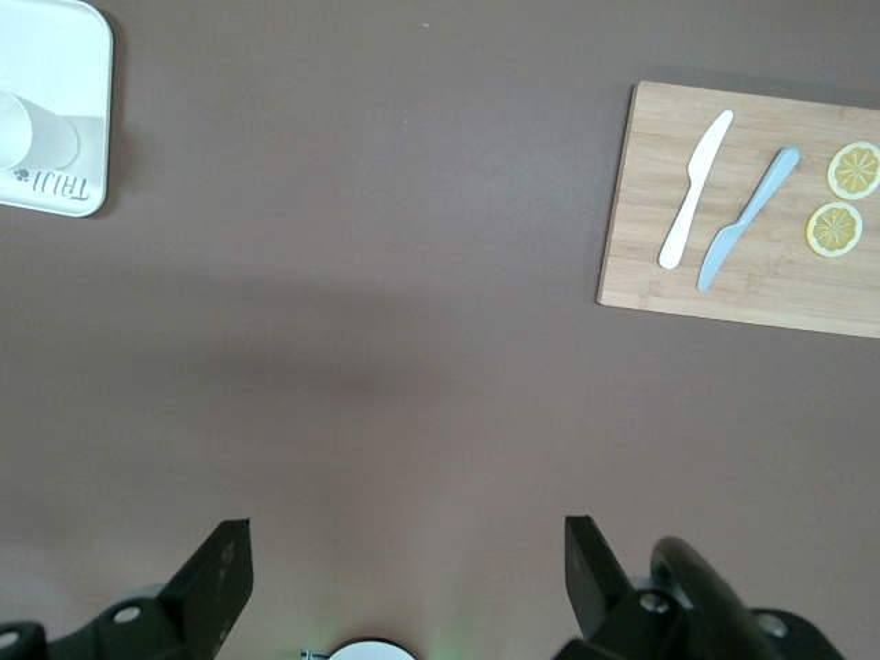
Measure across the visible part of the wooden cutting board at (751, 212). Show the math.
Physical span ≈ 24.1 cm
Edge pixels: (738, 320), (766, 96)
Apparent span = √((766 - 738)² + (320 - 96)²) = 226 px
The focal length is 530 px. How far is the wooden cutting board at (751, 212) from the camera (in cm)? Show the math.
Depth = focal length × physical span / apparent span = 530 × 24.1 / 226 = 56.5 cm
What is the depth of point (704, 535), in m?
0.67
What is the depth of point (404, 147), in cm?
58.2
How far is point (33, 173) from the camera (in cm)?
58.5
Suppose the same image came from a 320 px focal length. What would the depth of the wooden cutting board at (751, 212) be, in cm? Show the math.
Depth = focal length × physical span / apparent span = 320 × 24.1 / 226 = 34.1 cm
